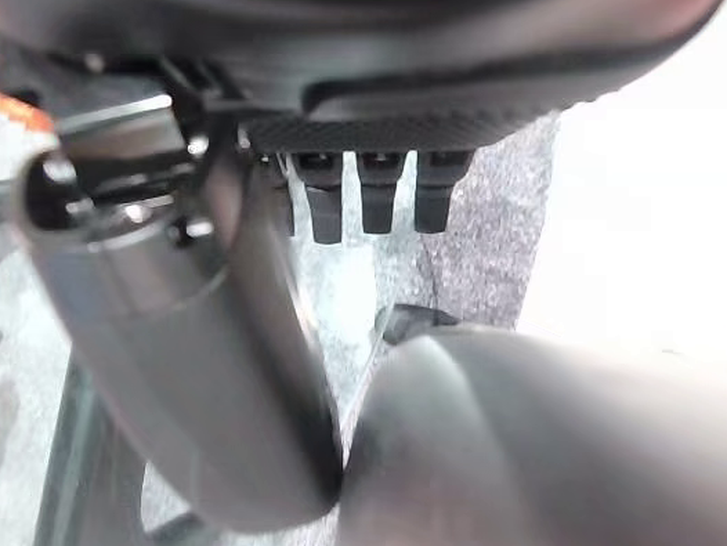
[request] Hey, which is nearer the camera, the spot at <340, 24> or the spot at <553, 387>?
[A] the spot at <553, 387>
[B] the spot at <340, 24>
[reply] B
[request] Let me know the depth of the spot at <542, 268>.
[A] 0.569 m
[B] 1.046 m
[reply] A
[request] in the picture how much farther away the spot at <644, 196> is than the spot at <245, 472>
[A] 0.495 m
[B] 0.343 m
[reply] A
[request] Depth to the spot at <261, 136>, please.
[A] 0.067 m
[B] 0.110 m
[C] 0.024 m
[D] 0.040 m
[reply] A
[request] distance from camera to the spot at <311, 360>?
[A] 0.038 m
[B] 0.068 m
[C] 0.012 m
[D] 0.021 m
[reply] B
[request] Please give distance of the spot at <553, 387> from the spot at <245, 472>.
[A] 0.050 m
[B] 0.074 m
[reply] A
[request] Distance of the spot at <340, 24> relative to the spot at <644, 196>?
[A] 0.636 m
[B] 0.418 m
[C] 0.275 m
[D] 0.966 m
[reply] A
